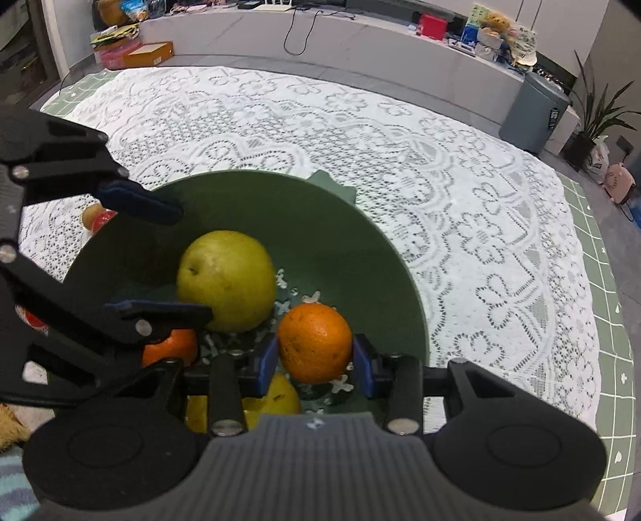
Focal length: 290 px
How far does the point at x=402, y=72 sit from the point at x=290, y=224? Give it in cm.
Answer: 153.0 centimeters
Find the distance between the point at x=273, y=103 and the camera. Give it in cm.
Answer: 36.8 centimeters
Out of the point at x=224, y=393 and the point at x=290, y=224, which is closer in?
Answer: the point at x=224, y=393
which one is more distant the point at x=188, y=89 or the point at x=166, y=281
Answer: the point at x=188, y=89
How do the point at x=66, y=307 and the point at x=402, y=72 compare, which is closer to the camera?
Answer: the point at x=66, y=307
